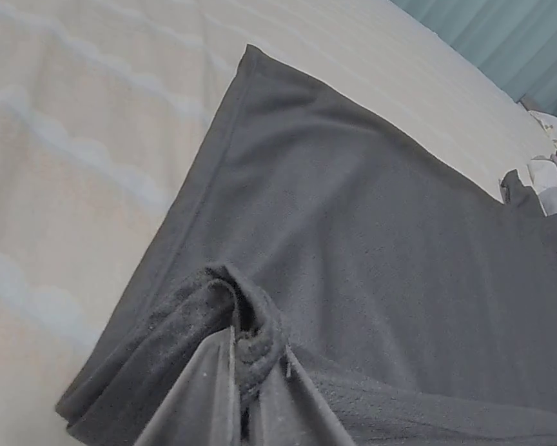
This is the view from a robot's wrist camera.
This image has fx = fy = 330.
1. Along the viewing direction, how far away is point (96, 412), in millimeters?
Around 99 millimetres.
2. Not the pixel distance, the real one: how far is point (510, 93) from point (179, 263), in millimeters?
Around 2050 millimetres.
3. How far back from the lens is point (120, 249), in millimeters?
Around 148 millimetres.
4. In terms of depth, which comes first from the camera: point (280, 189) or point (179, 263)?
Point (179, 263).
